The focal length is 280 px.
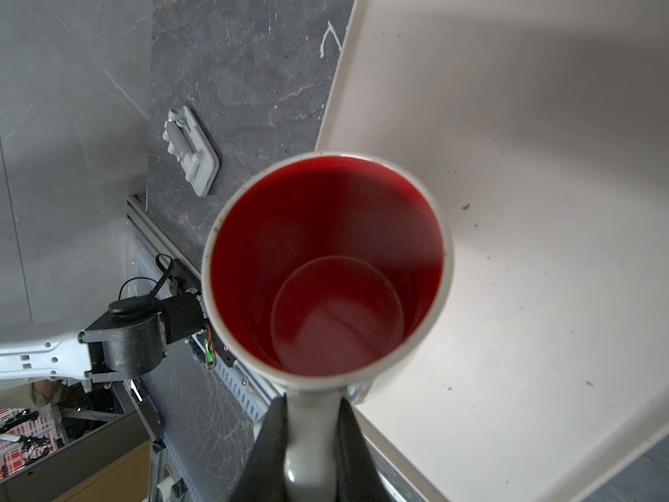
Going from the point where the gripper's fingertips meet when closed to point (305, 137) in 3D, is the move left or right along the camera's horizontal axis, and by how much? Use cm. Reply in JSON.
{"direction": "left", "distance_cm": 2.1}

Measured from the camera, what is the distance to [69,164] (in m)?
0.466

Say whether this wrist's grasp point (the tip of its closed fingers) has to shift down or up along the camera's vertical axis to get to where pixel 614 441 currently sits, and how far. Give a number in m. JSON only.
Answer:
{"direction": "down", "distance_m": 0.054}

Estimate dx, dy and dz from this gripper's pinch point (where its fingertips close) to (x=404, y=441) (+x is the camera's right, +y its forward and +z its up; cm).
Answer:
(7.2, 16.9, -11.3)

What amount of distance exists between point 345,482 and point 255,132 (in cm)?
32.2

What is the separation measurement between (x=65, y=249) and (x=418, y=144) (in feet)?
2.214

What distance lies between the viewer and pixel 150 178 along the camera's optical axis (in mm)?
490

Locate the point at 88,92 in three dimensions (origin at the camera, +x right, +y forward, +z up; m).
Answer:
(-0.416, 0.445, 0.252)

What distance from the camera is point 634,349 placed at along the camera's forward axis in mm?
168

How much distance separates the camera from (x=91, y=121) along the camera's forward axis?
1.524 feet

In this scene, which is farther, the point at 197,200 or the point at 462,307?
the point at 197,200

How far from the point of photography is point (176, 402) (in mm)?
567

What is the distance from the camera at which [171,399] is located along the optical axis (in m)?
0.583

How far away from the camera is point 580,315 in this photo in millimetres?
179

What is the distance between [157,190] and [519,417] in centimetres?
56.3

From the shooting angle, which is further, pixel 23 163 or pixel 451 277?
pixel 23 163

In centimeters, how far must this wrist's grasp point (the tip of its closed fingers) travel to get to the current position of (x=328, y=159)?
8.8

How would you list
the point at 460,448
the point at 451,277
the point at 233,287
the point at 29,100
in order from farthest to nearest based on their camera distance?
the point at 29,100, the point at 460,448, the point at 233,287, the point at 451,277

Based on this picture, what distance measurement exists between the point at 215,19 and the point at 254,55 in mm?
86

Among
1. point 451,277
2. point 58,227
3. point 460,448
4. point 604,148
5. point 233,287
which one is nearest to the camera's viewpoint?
point 451,277

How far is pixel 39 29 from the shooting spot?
0.372 meters

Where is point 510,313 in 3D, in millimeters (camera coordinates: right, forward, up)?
(117, 199, -40)

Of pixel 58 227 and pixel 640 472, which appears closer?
pixel 640 472

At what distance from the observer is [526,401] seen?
202 mm

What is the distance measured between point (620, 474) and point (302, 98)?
34.4 cm

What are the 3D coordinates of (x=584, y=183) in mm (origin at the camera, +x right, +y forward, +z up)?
(138, 168, 35)

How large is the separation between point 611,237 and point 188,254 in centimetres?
48.6
